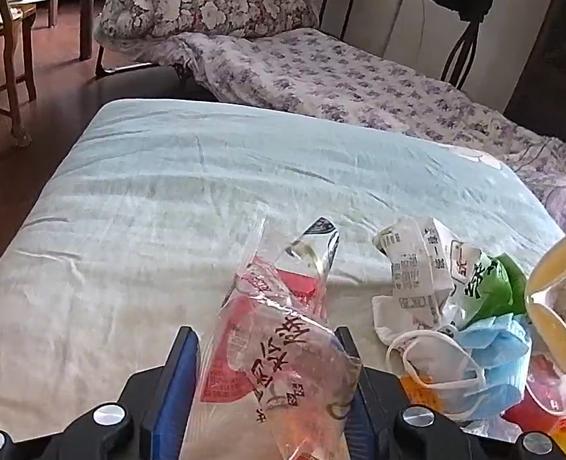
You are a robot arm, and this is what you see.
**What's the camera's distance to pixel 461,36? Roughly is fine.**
4 feet.

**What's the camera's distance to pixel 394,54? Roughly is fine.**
5 feet.

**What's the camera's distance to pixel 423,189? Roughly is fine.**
1 foot.

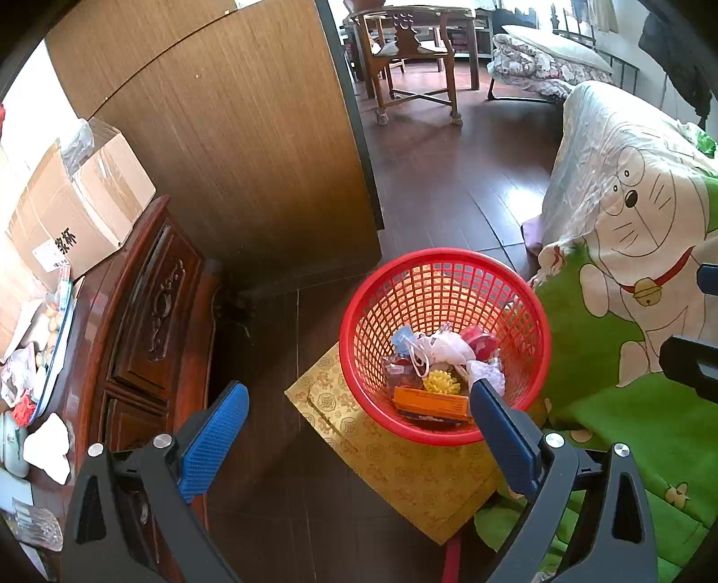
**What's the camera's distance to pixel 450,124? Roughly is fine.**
4 feet.

